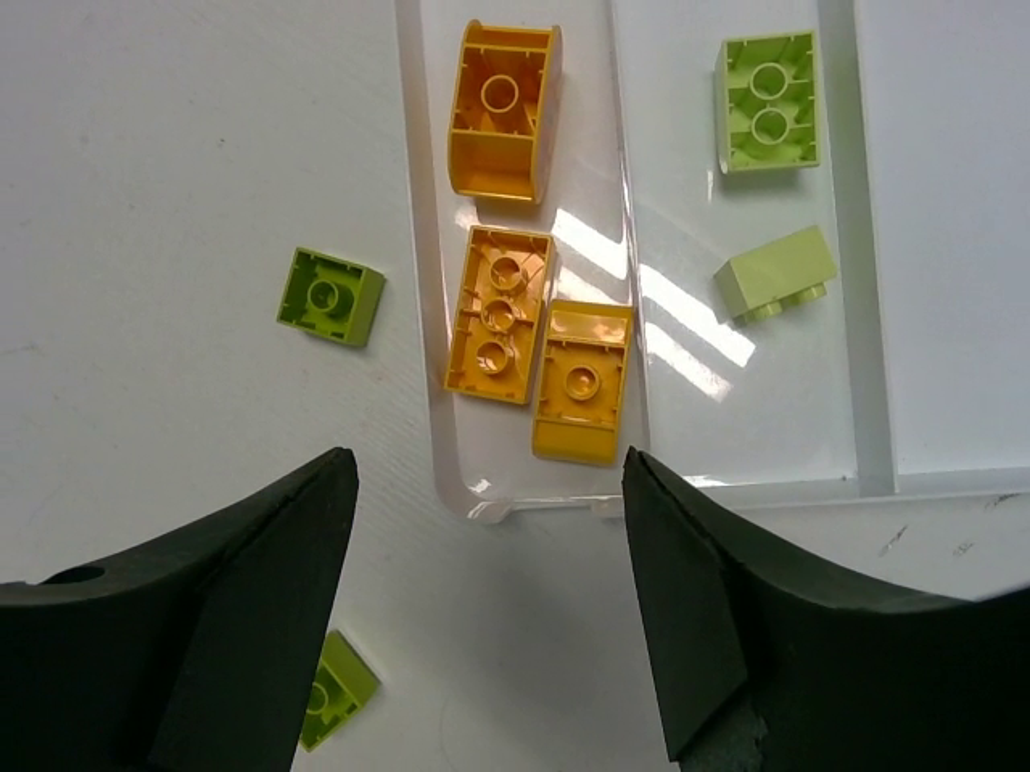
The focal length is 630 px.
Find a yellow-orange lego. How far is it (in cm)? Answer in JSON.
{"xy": [588, 333], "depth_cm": 23.7}
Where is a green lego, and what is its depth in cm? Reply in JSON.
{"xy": [330, 296], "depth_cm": 26.2}
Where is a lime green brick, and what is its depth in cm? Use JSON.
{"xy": [781, 274], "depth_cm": 21.5}
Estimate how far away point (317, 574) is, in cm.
12.2
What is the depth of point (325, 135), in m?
0.27
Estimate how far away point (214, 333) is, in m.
0.28
